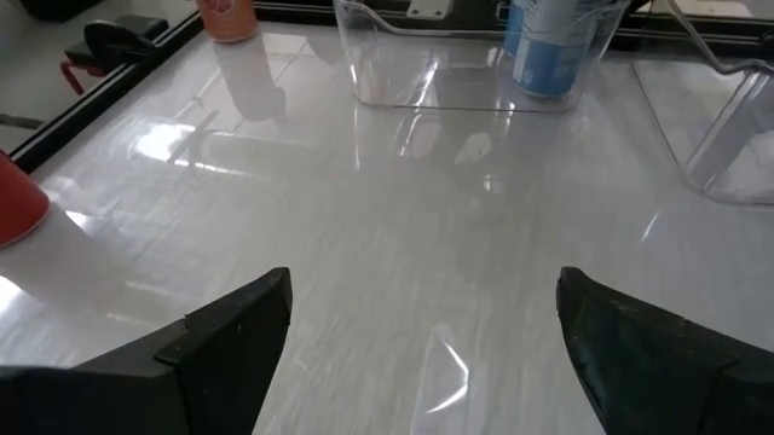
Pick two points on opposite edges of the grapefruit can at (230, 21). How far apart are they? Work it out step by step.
Real size ≈ 6.6 cm
Opposite edges: (203, 21), (256, 21)
Apparent size = 256 - 203 = 53 px
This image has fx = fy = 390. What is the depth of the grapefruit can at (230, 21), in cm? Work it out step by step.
Distance = focal length * real size / apparent size = 390 * 6.6 / 53 = 48.6 cm
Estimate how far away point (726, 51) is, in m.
0.47
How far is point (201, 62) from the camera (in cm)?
49.0
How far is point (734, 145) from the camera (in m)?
0.35
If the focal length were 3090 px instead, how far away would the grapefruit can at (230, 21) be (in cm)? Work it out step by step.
Distance = focal length * real size / apparent size = 3090 * 6.6 / 53 = 384.8 cm
